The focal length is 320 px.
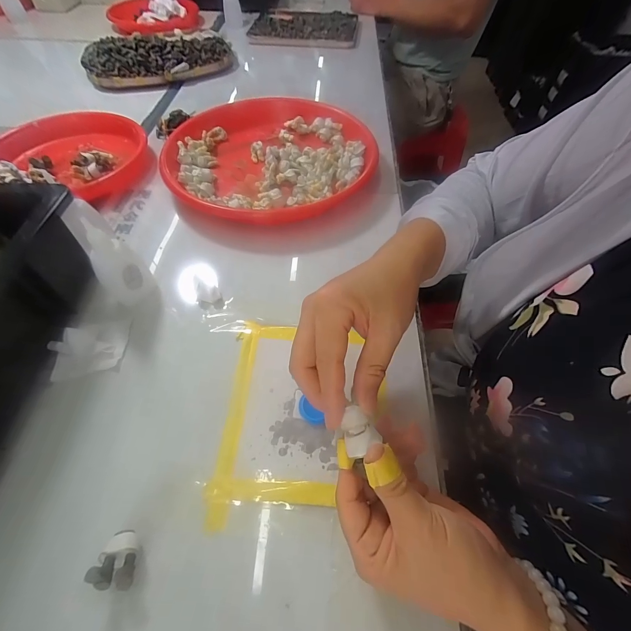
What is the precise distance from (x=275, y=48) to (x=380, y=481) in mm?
920

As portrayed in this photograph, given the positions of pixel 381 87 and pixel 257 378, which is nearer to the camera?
pixel 257 378

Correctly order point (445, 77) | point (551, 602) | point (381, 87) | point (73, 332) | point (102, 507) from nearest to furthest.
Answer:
point (551, 602)
point (102, 507)
point (73, 332)
point (381, 87)
point (445, 77)

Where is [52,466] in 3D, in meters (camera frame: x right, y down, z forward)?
(-0.207, 0.119, 0.250)

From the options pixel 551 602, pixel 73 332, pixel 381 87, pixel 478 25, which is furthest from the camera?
pixel 478 25

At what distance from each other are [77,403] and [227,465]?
0.484ft

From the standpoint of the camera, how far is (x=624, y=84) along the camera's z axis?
196 mm

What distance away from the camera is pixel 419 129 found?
1.050m

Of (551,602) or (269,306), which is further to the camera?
(269,306)

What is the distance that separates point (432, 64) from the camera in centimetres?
94.2

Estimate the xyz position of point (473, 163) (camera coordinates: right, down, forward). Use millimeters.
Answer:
(164, -158, 331)

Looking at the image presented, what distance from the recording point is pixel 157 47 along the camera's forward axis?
0.636m

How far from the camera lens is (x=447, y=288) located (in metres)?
0.357

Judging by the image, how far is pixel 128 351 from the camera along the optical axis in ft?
0.986

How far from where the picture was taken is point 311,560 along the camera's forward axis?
21.4cm

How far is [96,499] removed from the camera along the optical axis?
0.231 m

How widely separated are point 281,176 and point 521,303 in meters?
0.339

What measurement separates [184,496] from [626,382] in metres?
0.288

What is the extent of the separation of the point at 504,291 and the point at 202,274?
11.87 inches

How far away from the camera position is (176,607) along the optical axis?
0.199 m

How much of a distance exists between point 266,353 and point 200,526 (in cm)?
13.8

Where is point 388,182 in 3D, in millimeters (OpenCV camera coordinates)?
(105, -190, 454)

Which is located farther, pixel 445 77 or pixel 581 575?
pixel 445 77
